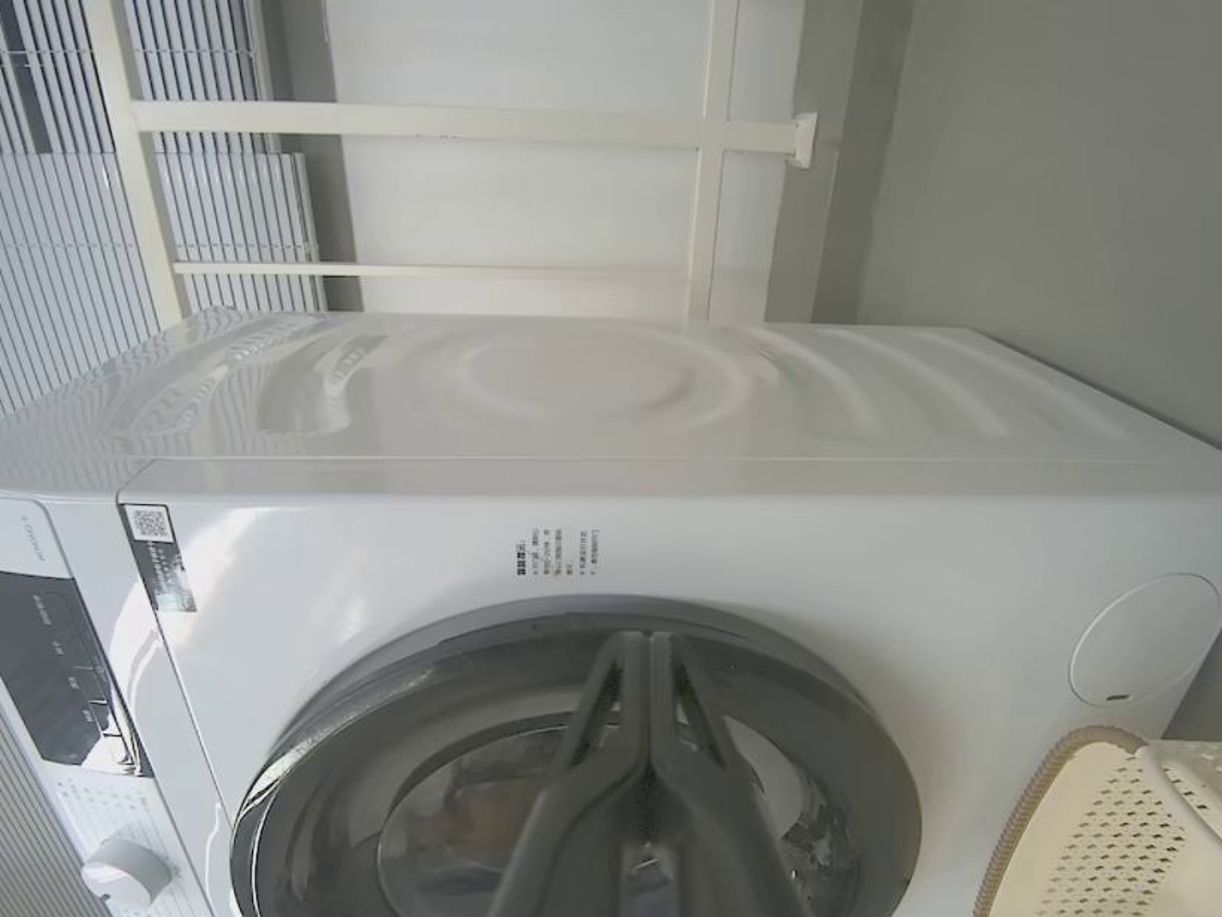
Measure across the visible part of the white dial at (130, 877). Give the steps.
True span ≈ 5.0 cm
Edges: (96, 850), (154, 897)
Span in the image = √((154 - 96)² + (897 - 850)²) = 75 px
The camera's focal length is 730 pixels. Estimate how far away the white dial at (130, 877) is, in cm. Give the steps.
Distance from the camera = focal length · true span / span in the image = 730 · 5.0 / 75 = 48.7 cm
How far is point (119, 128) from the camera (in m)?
0.91
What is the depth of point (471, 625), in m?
0.40
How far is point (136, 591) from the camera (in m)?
0.39
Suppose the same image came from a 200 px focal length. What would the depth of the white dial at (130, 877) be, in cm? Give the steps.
Distance from the camera = focal length · true span / span in the image = 200 · 5.0 / 75 = 13.3 cm
